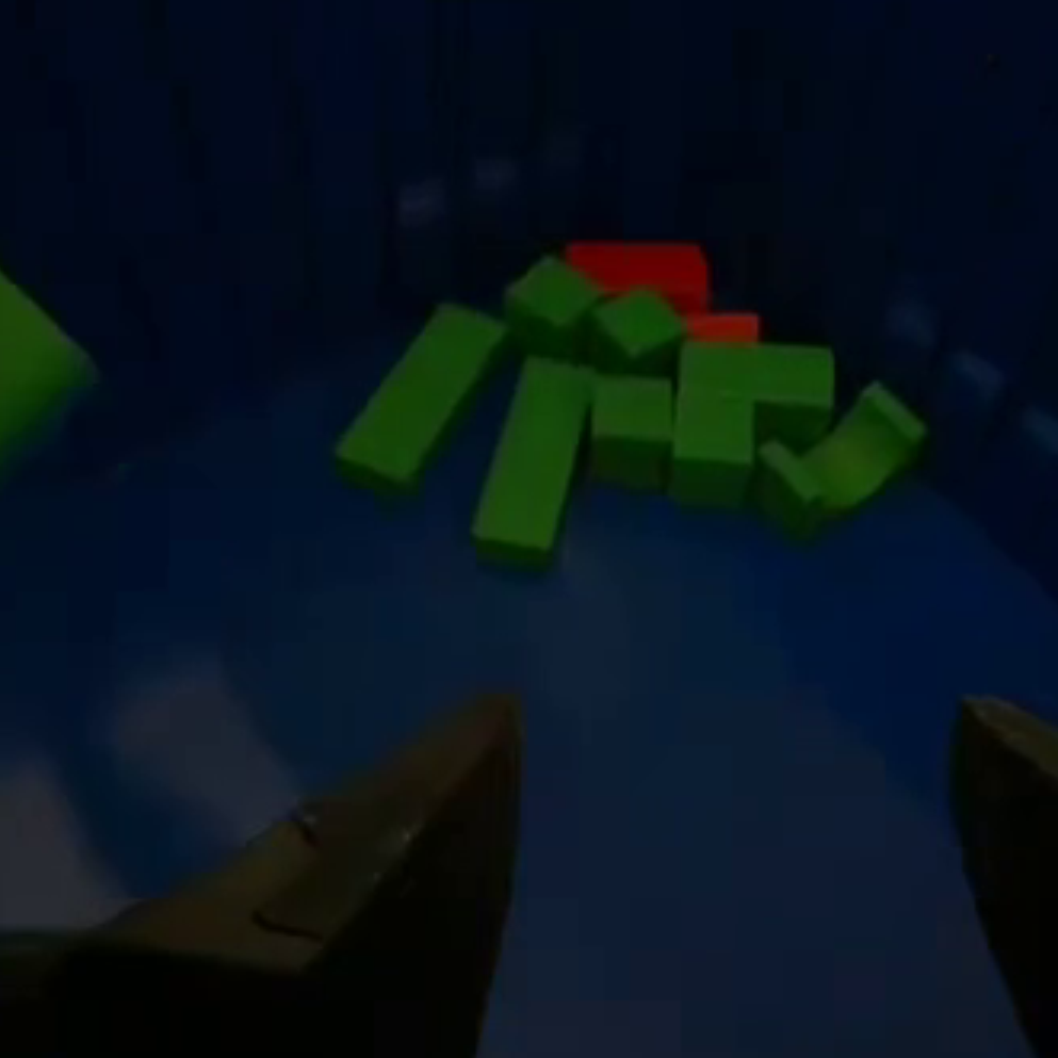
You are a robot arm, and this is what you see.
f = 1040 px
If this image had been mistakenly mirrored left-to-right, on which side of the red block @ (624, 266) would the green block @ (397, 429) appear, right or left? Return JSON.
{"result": "right"}

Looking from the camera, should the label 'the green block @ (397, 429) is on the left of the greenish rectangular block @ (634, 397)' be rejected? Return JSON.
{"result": "no"}

